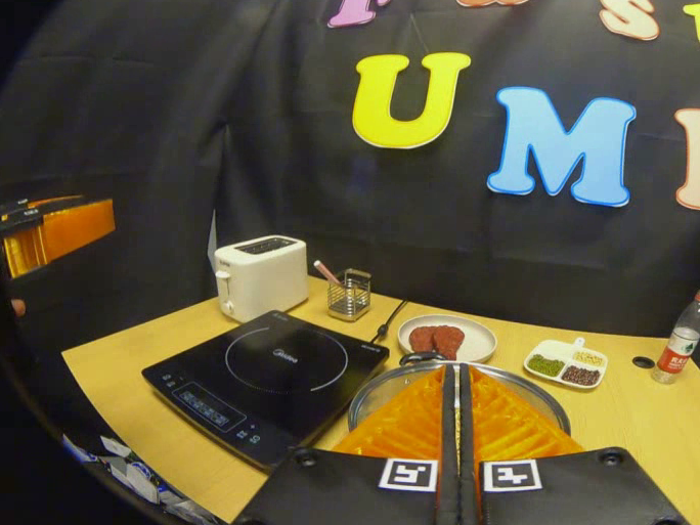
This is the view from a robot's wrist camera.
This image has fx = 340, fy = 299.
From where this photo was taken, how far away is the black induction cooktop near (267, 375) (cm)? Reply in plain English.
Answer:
In this image, the depth of the black induction cooktop near (267, 375) is roughly 45.3 cm.
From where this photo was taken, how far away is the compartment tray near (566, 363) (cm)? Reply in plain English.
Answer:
In this image, the depth of the compartment tray near (566, 363) is roughly 50.3 cm.
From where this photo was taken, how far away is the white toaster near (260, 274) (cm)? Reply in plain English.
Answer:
In this image, the depth of the white toaster near (260, 274) is roughly 66.5 cm.
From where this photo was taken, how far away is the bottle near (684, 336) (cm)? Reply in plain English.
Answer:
In this image, the depth of the bottle near (684, 336) is roughly 33.8 cm.
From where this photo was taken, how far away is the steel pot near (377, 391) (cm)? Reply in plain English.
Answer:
In this image, the depth of the steel pot near (377, 391) is roughly 41.1 cm.
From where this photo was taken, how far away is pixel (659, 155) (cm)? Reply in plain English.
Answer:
In this image, the depth of pixel (659, 155) is roughly 47.2 cm.
